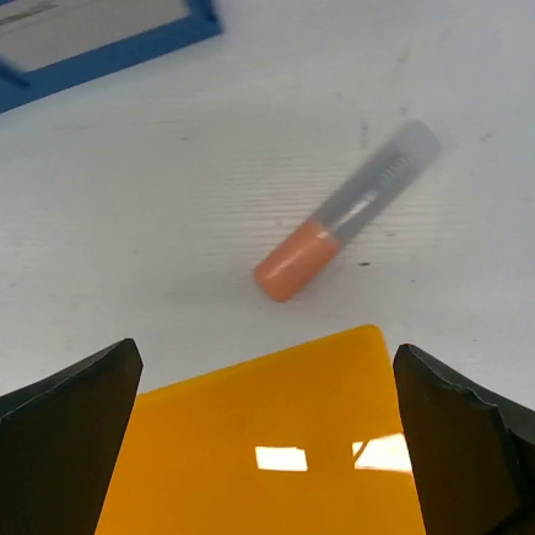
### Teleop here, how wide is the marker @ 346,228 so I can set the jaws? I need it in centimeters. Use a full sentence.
The marker @ 346,228 measures 2.5 centimeters across.

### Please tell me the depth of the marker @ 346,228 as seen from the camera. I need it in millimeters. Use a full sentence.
The distance between the lens and the marker @ 346,228 is 250 millimeters.

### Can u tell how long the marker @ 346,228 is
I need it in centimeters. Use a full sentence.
Based on the photo, the length of the marker @ 346,228 is estimated at 12.2 centimeters.

